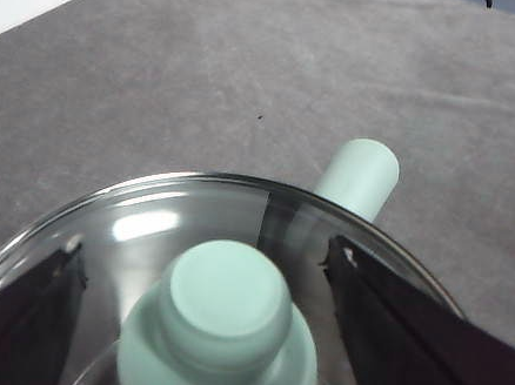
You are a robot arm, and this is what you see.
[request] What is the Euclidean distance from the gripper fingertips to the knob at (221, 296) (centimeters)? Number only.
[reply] 0.9
